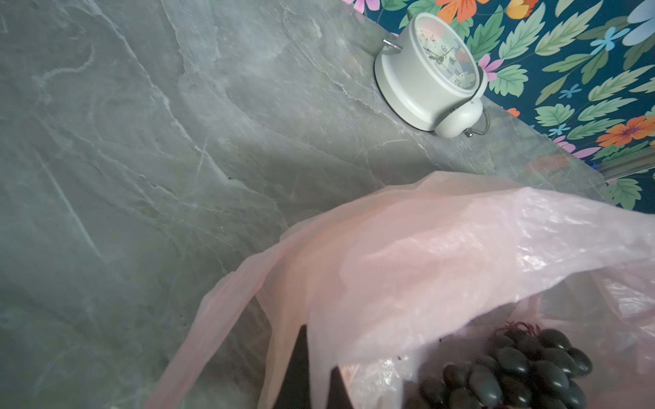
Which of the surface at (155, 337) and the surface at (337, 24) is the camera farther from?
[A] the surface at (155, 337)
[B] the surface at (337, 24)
[B] the surface at (337, 24)
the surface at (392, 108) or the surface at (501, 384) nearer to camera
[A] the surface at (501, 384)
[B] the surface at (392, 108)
[A] the surface at (501, 384)
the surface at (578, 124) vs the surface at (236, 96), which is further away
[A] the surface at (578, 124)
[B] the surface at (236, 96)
[A] the surface at (578, 124)
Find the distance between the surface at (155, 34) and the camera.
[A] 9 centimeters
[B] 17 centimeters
[B] 17 centimeters
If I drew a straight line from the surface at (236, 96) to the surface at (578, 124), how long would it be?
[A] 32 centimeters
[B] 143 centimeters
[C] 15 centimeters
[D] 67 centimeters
[D] 67 centimeters
